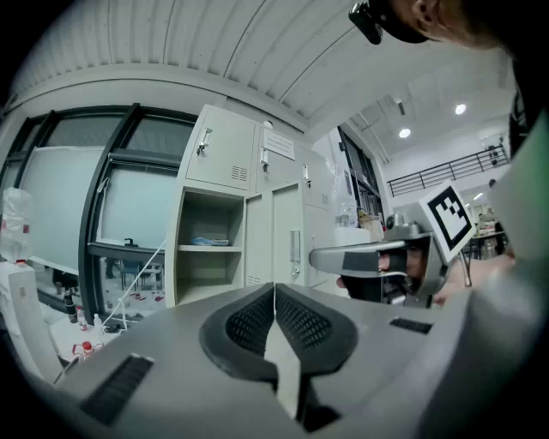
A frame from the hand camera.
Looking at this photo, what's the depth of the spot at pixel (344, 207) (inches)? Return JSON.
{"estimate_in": 41.0}
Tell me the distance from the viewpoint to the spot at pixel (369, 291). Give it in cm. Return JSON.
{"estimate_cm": 13.1}
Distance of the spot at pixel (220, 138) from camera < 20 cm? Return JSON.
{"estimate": false}
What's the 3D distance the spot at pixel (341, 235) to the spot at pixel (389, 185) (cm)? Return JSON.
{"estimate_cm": 637.0}
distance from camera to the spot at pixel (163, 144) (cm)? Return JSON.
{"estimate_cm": 101.9}
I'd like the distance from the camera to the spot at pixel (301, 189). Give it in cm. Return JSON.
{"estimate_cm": 37.8}
